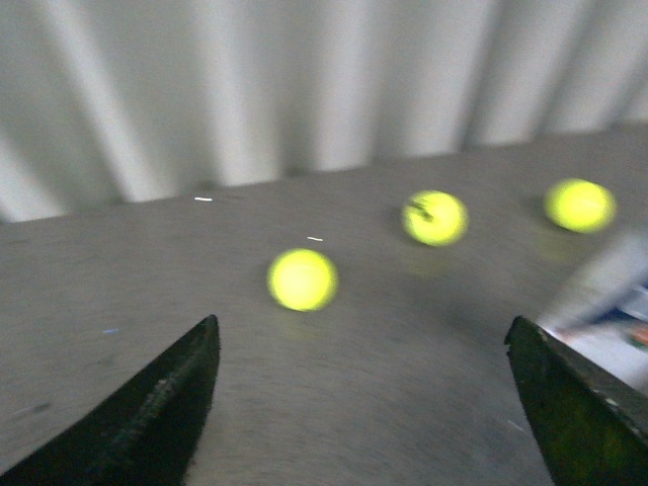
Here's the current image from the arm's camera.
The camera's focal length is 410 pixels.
Depth ordering question: the spot at (x=252, y=21) in front of the spot at (x=536, y=225) relative to the camera? Reply YES or NO.
Answer:
YES
What's the range from the camera to the spot at (x=102, y=28)?
Answer:
16.4 in
I wonder if the spot at (x=259, y=132) is further away from the camera than the spot at (x=308, y=415). Reply YES or NO.
Answer:
YES
camera to the spot at (x=94, y=347) distance pls
Answer:
17.1 in
Between the spot at (x=536, y=225) and the spot at (x=102, y=28), how far is it?
Answer:
22.9 in
What's the range from the camera to the spot at (x=500, y=31)?
Answer:
22.3 in
What's the spatial distance between the spot at (x=500, y=31) and the spot at (x=94, y=347)?
Answer:
26.1 in
Compute the norm of the vector from the spot at (x=259, y=132) to the spot at (x=252, y=21).
Answer:
5.5 in
